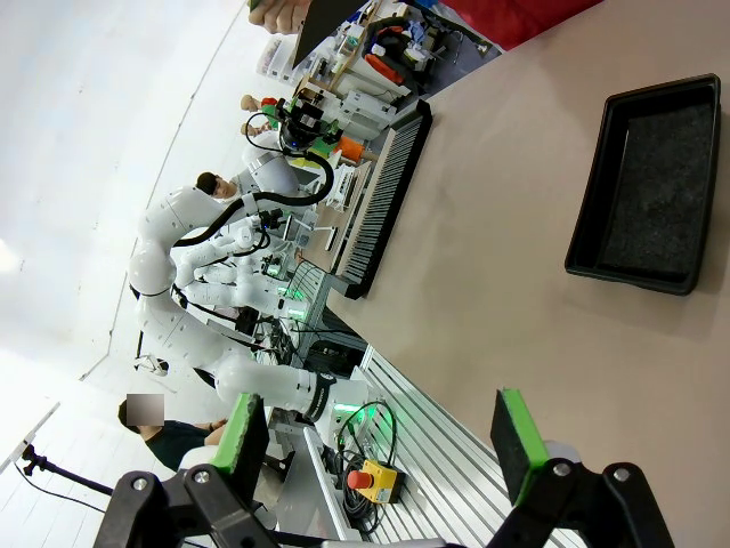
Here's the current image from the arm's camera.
depth of the surface at (100, 102): 4282 mm
the surface at (378, 376) range from camera: 1062 mm
depth of the surface at (639, 459): 235 mm
viewer distance to the surface at (147, 117): 4599 mm
